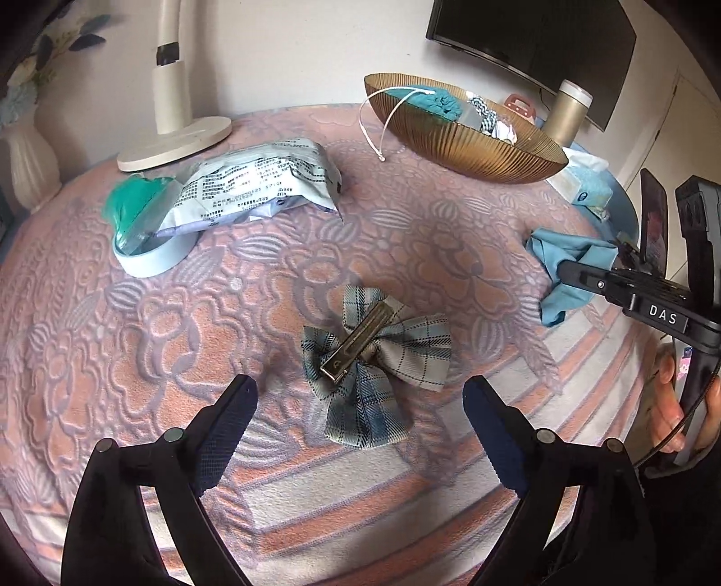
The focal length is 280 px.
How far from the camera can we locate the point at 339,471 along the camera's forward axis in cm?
10.3

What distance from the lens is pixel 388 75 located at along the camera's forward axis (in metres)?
0.288

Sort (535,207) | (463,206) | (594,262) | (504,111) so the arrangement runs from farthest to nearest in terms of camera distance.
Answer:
1. (504,111)
2. (535,207)
3. (463,206)
4. (594,262)

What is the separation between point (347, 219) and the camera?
0.641ft

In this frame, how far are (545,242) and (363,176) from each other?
0.552 feet

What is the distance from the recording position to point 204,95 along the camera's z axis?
0.285m

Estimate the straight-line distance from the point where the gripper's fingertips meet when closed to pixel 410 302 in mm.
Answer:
55

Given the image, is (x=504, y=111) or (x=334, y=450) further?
(x=504, y=111)

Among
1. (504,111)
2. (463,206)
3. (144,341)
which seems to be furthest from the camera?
(504,111)

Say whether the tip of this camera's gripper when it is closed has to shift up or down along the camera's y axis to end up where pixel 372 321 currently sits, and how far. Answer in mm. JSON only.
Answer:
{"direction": "up", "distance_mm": 25}

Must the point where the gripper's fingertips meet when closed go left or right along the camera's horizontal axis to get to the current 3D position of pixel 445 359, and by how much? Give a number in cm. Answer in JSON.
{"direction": "right", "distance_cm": 4.5}

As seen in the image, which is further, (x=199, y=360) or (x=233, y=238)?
(x=233, y=238)

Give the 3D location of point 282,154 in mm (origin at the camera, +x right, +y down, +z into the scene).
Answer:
(-46, -89, 148)

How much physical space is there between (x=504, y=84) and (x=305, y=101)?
0.501m

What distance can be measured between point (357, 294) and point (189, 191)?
0.125 meters

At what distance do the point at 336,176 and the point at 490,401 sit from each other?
0.167 metres

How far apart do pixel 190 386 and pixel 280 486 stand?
6.4 cm

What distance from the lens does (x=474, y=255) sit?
19.4cm

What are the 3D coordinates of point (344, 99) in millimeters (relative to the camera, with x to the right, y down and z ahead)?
(-22, -359, 400)

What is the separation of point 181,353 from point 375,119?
0.367 metres

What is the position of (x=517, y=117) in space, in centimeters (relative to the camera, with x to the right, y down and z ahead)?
(24.8, -28.2, 30.4)

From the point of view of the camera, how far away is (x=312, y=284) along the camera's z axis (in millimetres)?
158

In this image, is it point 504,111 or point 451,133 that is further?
point 504,111

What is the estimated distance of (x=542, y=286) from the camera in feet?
0.616

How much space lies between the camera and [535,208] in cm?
26.0

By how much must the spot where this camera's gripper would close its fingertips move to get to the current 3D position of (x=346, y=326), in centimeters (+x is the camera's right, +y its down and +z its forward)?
(-0.5, -2.2, 1.3)

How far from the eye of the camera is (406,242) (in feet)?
0.621
